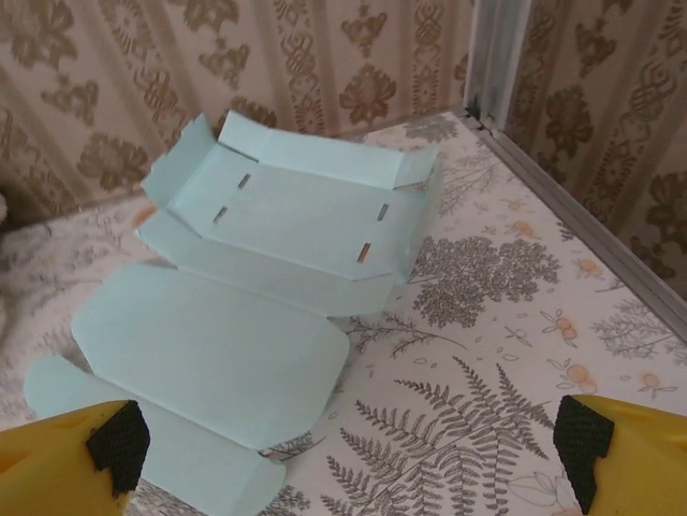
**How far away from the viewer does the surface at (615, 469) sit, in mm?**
Around 75 mm.

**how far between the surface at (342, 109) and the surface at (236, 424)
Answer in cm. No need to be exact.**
Around 35 cm.

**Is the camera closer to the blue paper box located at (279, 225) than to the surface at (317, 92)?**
Yep.

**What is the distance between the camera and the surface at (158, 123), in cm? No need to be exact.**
42 cm or so.

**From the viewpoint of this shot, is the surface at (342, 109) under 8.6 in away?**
Nope.

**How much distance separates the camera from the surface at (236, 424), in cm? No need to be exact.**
It's 27 cm away.

